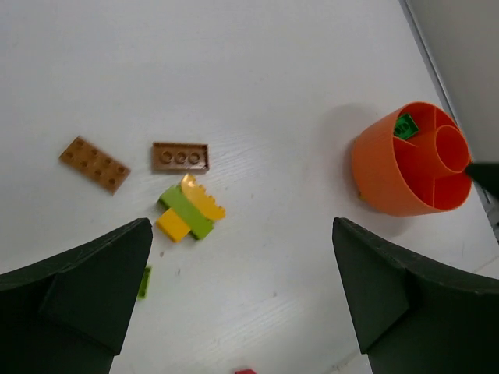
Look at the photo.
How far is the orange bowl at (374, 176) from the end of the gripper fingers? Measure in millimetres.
296 mm away.
